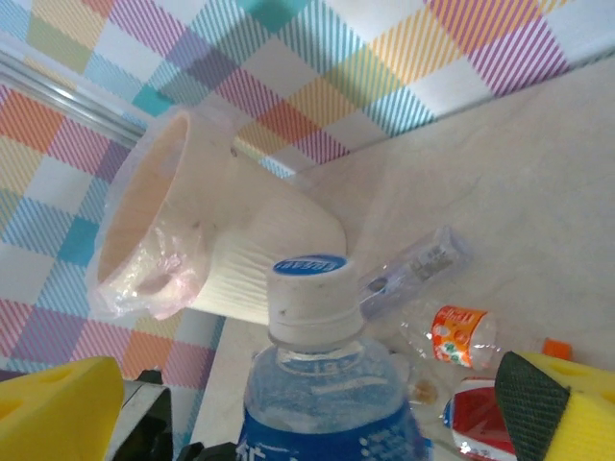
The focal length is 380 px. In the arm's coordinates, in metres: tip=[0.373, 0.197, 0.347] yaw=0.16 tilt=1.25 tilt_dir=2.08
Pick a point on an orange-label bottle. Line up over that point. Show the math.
Orange-label bottle: pixel (459, 337)
Where the gripper would land: (369, 390)
Error right in the picture ≈ -0.081 m (as if seen from straight overhead; perspective puts the point's pixel right of the landing spot)
Error up in the picture ≈ 0.105 m
Picture right, in the arm's axes = (cos(yaw), sin(yaw)) = (cos(0.16), sin(0.16)) = (0.987, 0.159)
Picture up, in the arm's axes = (-sin(yaw), cos(yaw)) = (-0.159, 0.987)
Move = error right * picture right + error up * picture up = -0.081 * (0.987, 0.159) + 0.105 * (-0.159, 0.987) = (-0.097, 0.091) m
Target = tip + move = (0.373, 0.197) + (-0.097, 0.091) = (0.276, 0.288) m
Length of the move = sqrt((-0.097)^2 + 0.091^2) = 0.133 m
Lined up already (within 0.02 m)? 0.133 >= 0.02, so no
